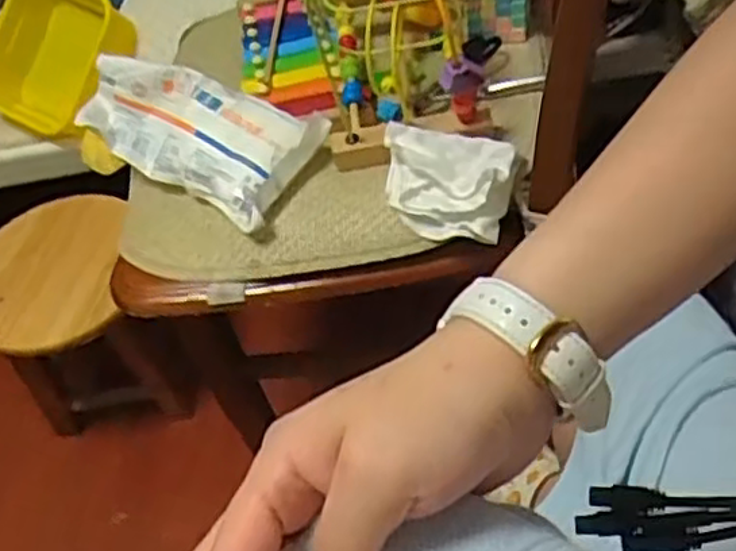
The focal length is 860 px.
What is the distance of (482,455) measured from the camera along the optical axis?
0.242 meters

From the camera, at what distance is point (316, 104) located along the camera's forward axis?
85.3 cm

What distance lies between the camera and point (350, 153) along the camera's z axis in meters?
0.782

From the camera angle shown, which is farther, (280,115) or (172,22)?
(172,22)

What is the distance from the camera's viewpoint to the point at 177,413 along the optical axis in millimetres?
1193

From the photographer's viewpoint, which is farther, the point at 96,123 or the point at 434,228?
the point at 96,123

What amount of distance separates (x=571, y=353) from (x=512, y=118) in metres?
0.583

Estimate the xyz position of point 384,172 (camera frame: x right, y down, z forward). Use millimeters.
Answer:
(16, -94, 784)

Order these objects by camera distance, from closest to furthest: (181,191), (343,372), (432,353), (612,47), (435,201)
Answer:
(432,353) → (435,201) → (181,191) → (343,372) → (612,47)

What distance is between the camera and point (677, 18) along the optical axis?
1.107m

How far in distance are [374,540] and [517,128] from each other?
2.047 feet

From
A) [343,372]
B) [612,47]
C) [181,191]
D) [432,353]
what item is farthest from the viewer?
[612,47]

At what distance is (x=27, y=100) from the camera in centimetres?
121.0

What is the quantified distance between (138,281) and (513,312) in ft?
1.952

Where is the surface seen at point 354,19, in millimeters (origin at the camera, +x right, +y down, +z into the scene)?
(-12, -256, 864)

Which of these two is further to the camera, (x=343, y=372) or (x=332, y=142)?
(x=343, y=372)

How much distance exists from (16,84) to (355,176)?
0.643m

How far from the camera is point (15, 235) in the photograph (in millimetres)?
1098

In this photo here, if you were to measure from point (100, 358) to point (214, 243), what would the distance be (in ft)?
1.490

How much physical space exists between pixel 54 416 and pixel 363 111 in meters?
0.658

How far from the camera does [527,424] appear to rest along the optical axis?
25.4 cm

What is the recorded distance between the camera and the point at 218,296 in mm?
774

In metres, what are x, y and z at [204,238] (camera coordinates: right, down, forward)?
(-0.145, -0.033, 0.781)
